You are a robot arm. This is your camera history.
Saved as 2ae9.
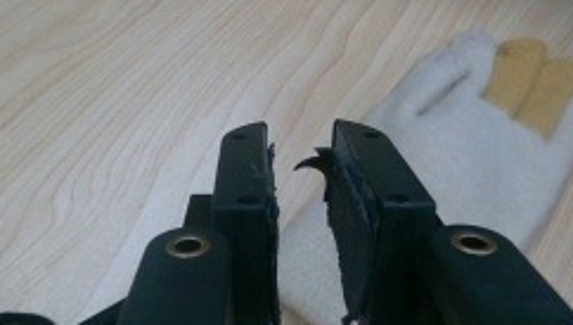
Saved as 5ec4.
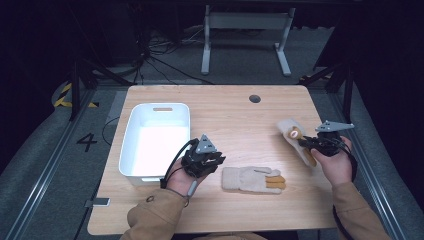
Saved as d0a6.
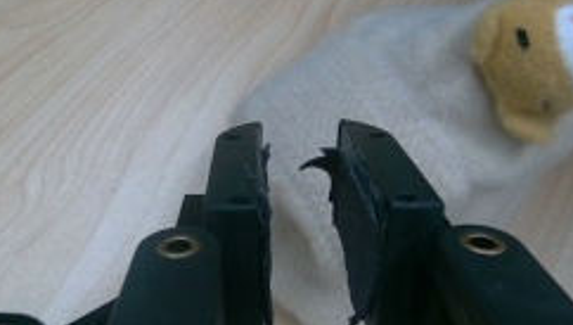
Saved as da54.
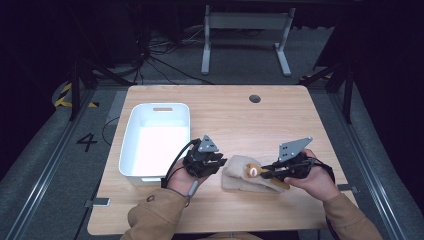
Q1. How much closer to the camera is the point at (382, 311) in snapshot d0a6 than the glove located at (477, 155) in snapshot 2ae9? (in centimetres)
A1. 13.7 cm

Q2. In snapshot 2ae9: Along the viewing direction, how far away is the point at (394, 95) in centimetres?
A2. about 24.1 cm

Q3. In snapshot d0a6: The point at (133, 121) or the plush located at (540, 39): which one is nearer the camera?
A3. the plush located at (540, 39)

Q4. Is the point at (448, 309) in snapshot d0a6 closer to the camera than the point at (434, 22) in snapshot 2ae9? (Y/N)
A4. Y

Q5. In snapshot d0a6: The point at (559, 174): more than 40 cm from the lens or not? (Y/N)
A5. N

